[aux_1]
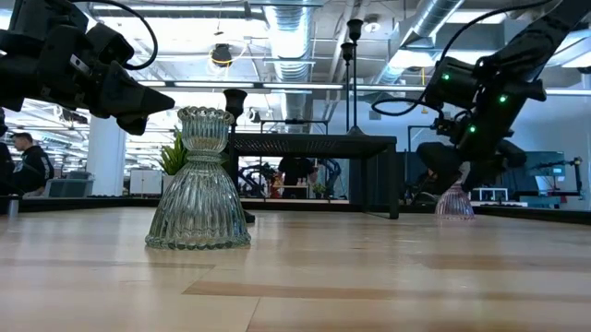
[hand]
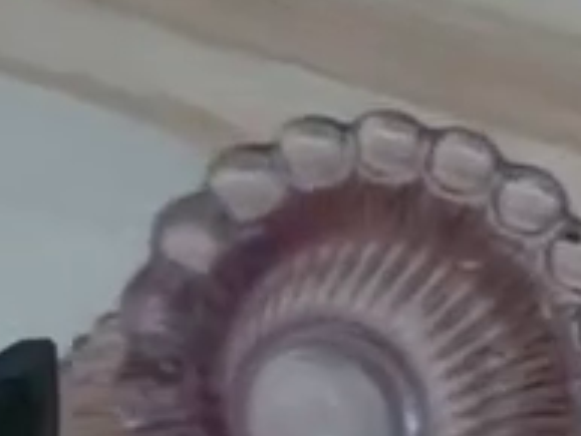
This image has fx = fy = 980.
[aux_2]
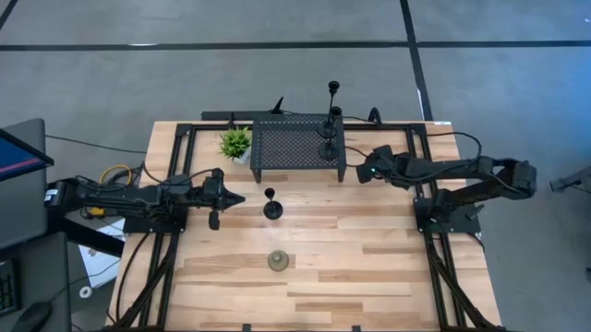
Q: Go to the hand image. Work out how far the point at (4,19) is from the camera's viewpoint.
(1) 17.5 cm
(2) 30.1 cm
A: (1)
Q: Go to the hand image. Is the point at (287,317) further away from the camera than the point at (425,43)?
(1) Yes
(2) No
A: (2)
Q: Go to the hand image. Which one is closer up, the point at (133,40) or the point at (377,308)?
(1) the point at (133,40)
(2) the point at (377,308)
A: (2)
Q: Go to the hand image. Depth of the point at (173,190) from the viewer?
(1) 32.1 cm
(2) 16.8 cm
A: (2)
